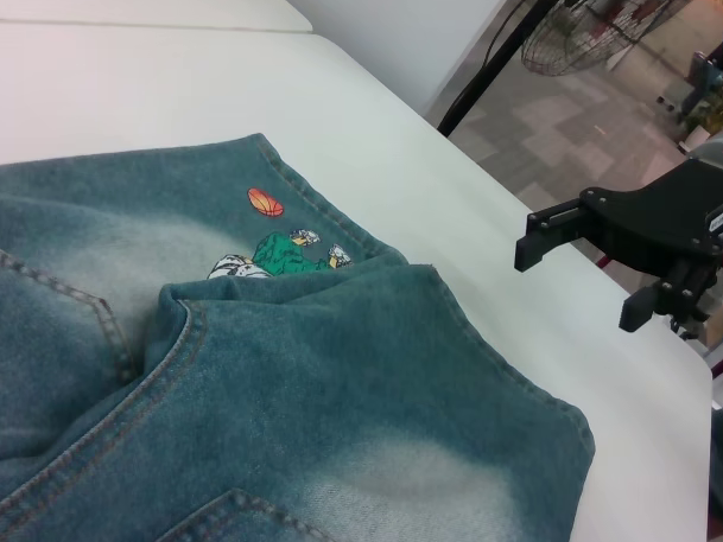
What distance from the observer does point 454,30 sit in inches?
34.29

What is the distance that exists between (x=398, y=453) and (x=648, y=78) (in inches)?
178.67

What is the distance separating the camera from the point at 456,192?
733 mm

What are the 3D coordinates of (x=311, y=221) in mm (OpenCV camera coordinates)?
(-36, -36, 514)

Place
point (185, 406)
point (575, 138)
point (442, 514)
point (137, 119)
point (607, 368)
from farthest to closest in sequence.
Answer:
point (575, 138)
point (607, 368)
point (137, 119)
point (442, 514)
point (185, 406)

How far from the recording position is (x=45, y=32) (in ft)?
1.639

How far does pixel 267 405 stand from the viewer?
0.324 metres

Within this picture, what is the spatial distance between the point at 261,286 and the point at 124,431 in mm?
136

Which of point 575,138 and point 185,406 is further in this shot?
point 575,138

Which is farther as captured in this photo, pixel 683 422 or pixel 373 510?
pixel 683 422

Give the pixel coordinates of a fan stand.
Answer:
(562, 36)

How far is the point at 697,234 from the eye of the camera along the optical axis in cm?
43.6

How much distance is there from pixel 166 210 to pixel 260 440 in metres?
0.164

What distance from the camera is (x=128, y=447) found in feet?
0.840

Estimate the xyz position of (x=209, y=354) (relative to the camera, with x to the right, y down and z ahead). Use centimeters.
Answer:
(-6.4, 3.5, 30.3)

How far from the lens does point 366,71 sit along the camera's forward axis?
859 mm

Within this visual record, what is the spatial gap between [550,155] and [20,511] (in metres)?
3.155

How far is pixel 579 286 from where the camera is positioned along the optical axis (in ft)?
2.426
